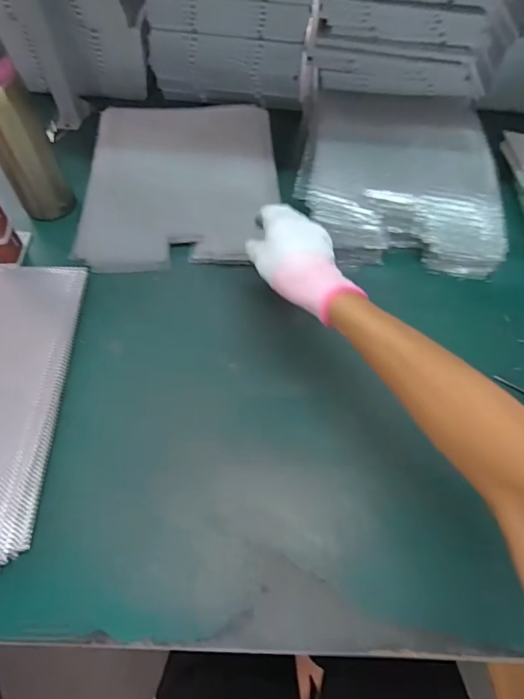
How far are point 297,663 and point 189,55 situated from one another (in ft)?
3.065

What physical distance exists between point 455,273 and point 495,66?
16.70 inches

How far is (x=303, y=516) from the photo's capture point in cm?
50.4

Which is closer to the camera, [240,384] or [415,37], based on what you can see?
[240,384]

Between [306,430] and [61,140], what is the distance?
632 millimetres

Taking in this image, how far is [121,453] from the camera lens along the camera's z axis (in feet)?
1.609

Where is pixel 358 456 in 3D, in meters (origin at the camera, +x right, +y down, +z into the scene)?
(0.114, 0.128, 0.510)

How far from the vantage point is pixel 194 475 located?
1.672 feet

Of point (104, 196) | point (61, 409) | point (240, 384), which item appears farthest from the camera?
point (104, 196)

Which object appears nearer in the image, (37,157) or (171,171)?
(37,157)

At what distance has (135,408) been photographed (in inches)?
19.99

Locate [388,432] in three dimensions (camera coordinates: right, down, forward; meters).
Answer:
(0.147, 0.097, 0.500)

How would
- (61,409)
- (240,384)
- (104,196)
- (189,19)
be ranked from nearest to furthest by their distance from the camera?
1. (61,409)
2. (240,384)
3. (104,196)
4. (189,19)

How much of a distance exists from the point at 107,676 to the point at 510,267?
1.113 meters

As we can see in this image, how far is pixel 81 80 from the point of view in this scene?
0.710m

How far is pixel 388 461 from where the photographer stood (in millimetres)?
494

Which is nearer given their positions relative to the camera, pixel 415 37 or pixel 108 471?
pixel 108 471

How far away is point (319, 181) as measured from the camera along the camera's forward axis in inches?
22.81

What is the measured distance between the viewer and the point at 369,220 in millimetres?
564

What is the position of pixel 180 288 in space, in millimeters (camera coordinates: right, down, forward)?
(-107, -80, 562)

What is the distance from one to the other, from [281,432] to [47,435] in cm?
26.4

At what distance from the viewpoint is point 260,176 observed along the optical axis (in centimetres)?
63.6

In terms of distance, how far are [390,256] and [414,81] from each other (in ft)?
1.089
